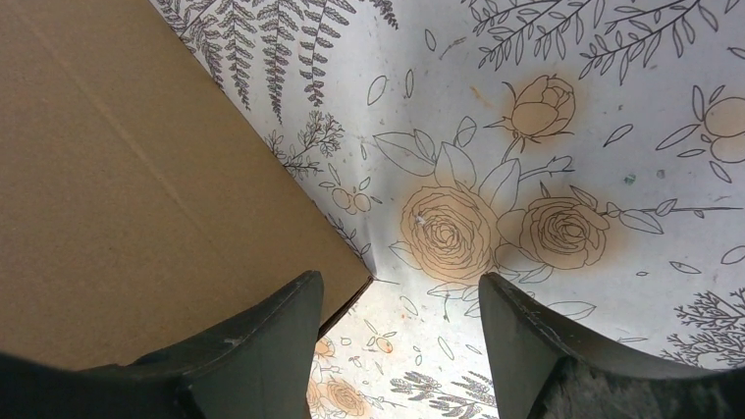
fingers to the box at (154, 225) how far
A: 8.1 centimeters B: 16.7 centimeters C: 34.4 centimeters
A

